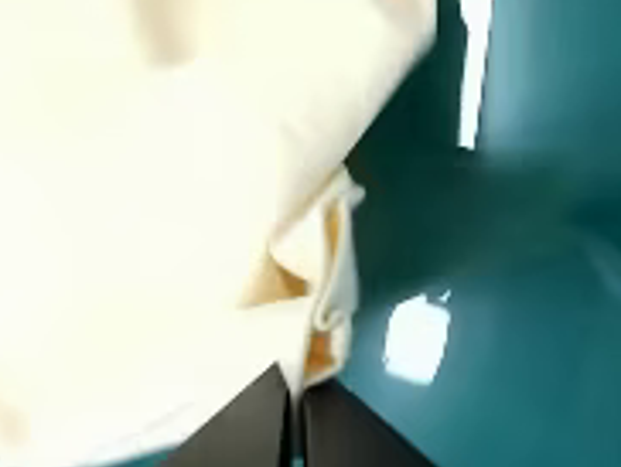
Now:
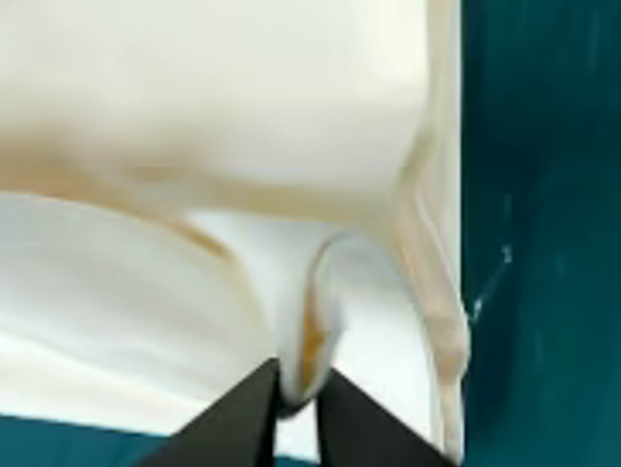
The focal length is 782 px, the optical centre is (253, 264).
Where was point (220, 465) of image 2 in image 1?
on the gripper
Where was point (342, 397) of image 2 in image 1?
on the gripper
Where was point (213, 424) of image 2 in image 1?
on the gripper
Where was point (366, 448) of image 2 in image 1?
on the gripper
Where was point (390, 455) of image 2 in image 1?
on the gripper
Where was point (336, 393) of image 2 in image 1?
on the gripper
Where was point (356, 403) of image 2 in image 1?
on the gripper
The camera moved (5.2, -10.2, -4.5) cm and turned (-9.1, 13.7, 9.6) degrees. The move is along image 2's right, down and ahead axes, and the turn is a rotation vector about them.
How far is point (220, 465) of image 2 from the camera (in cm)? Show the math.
Match in image 1: it moves with the camera, so can't triangulate
Depth by eye: about 11.7 cm
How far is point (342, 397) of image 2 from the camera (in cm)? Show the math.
Match in image 1: it moves with the camera, so can't triangulate
Depth by eye: about 14.5 cm
